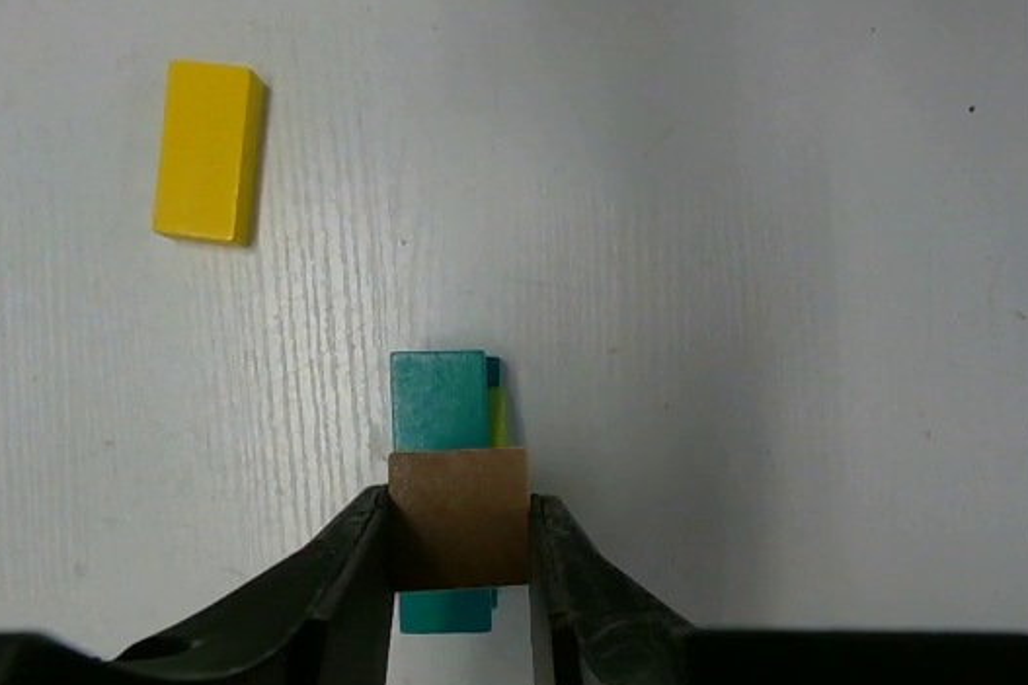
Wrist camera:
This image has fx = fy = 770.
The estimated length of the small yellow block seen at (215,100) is 5.0 centimeters.
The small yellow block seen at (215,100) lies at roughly 21.9 centimeters from the camera.
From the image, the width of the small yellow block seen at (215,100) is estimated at 2.7 centimeters.
